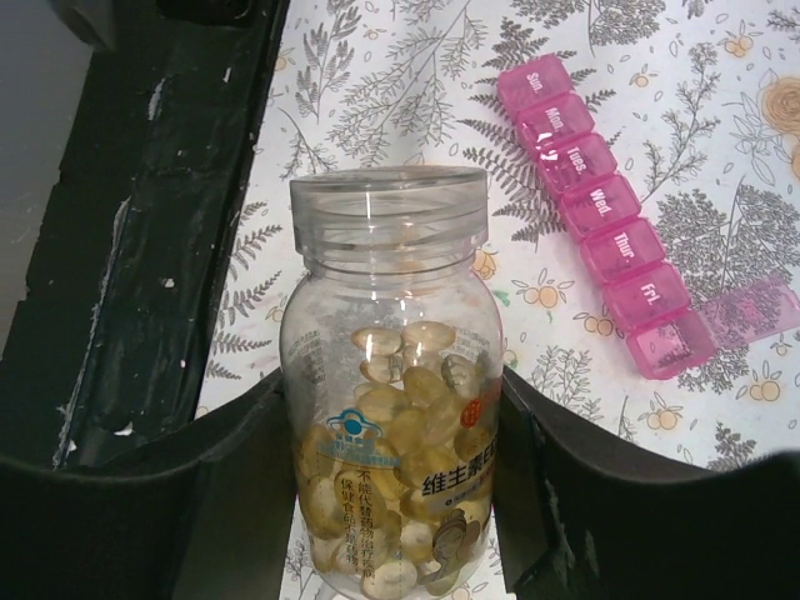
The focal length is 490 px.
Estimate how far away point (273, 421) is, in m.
0.104
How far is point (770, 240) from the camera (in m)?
0.288
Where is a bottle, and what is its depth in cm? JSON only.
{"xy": [393, 334], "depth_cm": 9.5}
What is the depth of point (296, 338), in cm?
10.4
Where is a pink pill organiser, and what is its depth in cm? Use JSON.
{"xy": [670, 338], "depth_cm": 26.4}
